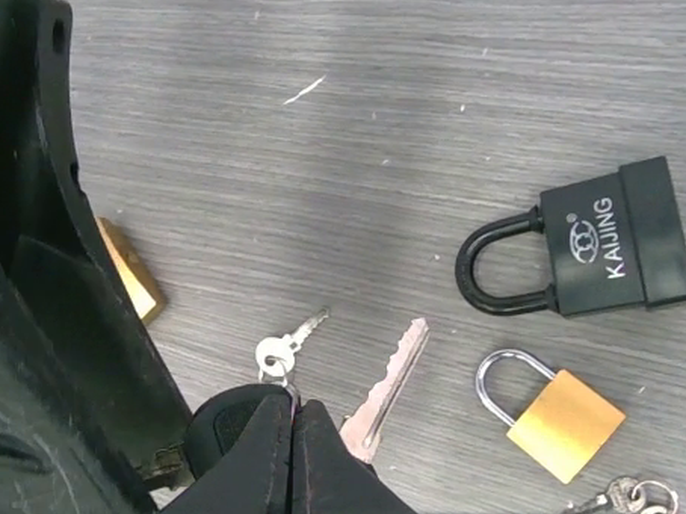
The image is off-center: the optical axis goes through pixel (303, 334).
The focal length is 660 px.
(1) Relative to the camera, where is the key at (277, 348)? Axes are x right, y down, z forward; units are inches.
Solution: (-0.5, 0.3, 12.9)
